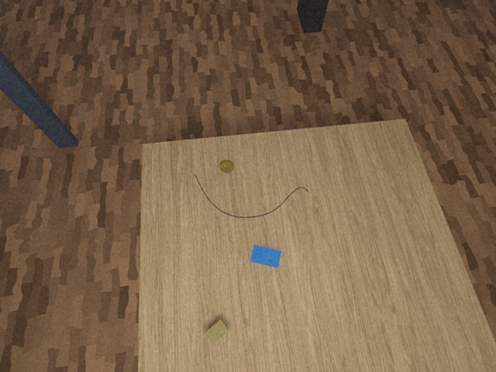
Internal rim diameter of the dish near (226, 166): 0.05 m
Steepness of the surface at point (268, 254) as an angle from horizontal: 0°
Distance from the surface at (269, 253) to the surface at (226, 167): 0.34 m
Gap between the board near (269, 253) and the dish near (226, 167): 0.27 m
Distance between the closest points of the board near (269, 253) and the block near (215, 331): 0.18 m
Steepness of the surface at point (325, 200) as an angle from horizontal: 0°
